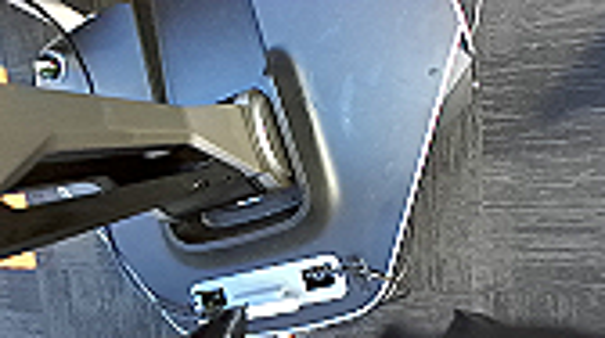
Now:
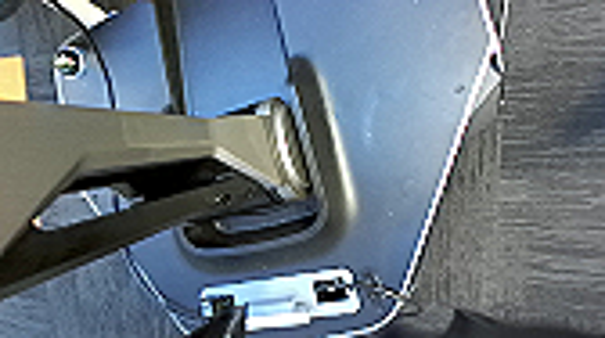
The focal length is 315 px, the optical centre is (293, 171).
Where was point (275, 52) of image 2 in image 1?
[253, 46]
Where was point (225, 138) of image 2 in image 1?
[201, 125]
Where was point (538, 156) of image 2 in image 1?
[517, 139]
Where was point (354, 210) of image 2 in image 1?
[337, 196]
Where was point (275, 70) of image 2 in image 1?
[253, 63]
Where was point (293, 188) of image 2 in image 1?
[275, 177]
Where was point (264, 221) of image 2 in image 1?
[250, 213]
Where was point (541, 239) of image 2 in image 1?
[526, 219]
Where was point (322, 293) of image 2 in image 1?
[311, 280]
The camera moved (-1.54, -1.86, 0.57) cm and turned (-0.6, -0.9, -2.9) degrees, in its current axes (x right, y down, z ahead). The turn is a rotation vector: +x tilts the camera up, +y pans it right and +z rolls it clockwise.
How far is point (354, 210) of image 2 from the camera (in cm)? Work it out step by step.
Match in image 1: (337, 196)
Lens distortion: small
With the camera's turn undone = (337, 196) rotated by (0.6, 0.9, 2.9) degrees = (341, 195)
Parallax in y = 195 - 210 = -15 px
Pixels from centre = 195 - 171 = 24 px
Depth = (focal length · move down - pixels from centre · move ahead) / parallax = (315 · (-1.86) - 24 · 0.57) / (-15) = (-585.9 - 13.68) / (-15) = -599.58 / (-15) = 40.0 cm
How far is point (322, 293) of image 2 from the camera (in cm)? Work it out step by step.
Match in image 1: (311, 280)
Lens distortion: small
With the camera's turn undone = (311, 280) rotated by (0.6, 0.9, 2.9) degrees = (310, 277)
Parallax in y = 277 - 293 = -16 px
Pixels from centre = 277 - 171 = 106 px
Depth = (focal length · move down - pixels from centre · move ahead) / parallax = (315 · (-1.86) - 106 · 0.57) / (-16) = (-585.9 - 60.42) / (-16) = -646.32 / (-16) = 40.4 cm
